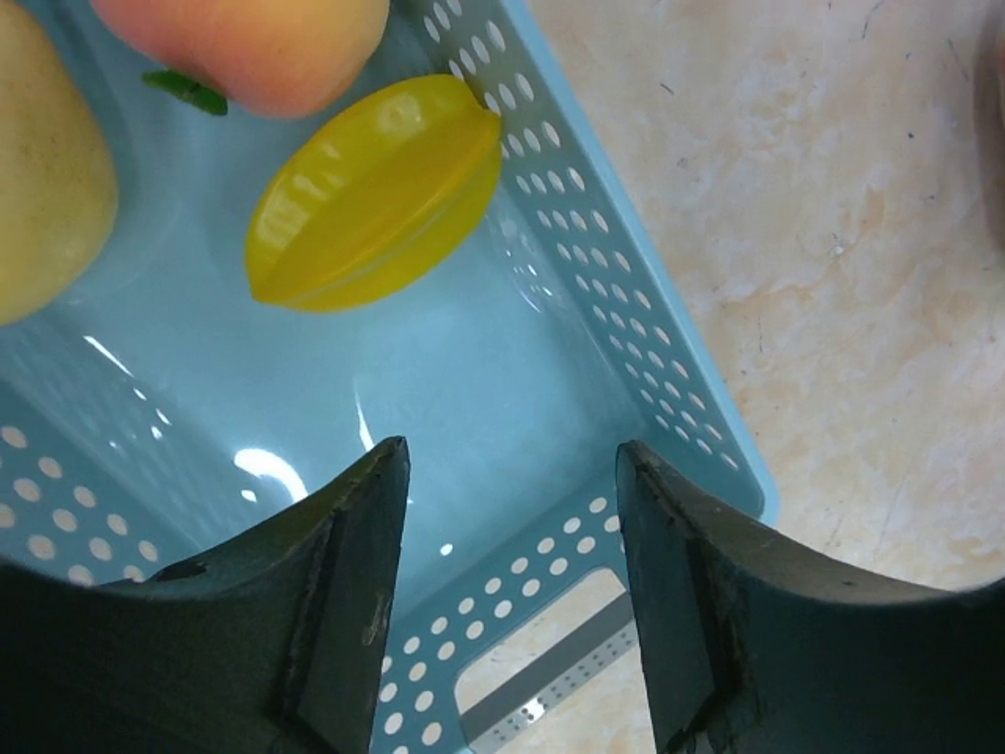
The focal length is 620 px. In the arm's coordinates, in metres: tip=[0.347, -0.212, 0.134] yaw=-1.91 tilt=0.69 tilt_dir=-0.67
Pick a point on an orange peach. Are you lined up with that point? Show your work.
Orange peach: pixel (280, 58)
Where the gripper would land if lowered straight down: (446, 363)
Gap right in the image ≈ -0.050 m
Gap up in the image ≈ 0.098 m
Image right, in the arm's axes = (cos(yaw), sin(yaw)) = (cos(-1.91), sin(-1.91)) = (-0.333, -0.943)
Image up, in the arm's axes = (-sin(yaw), cos(yaw)) = (0.943, -0.333)
Move = gap right × image right + gap up × image up = -0.050 × (-0.333, -0.943) + 0.098 × (0.943, -0.333) = (0.109, 0.015) m
Target = tip + move = (0.347, -0.212) + (0.109, 0.015) = (0.456, -0.197) m
Distance to move = √(0.109² + 0.015²) = 0.110 m
Lined up (within 0.02 m)? 0.110 ≥ 0.02, so no
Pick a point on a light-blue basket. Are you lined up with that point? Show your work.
Light-blue basket: pixel (173, 409)
Where the gripper would land if lowered straight down: (446, 363)
Gap right in the image ≈ -0.106 m
Gap up in the image ≈ -0.011 m
Image right, in the arm's axes = (cos(yaw), sin(yaw)) = (cos(-1.91), sin(-1.91)) = (-0.333, -0.943)
Image up, in the arm's axes = (-sin(yaw), cos(yaw)) = (0.943, -0.333)
Move = gap right × image right + gap up × image up = -0.106 × (-0.333, -0.943) + (-0.011) × (0.943, -0.333) = (0.025, 0.104) m
Target = tip + move = (0.347, -0.212) + (0.025, 0.104) = (0.372, -0.108) m
Distance to move = √(0.025² + 0.104²) = 0.107 m
Lined up (within 0.02 m)? 0.107 ≥ 0.02, so no
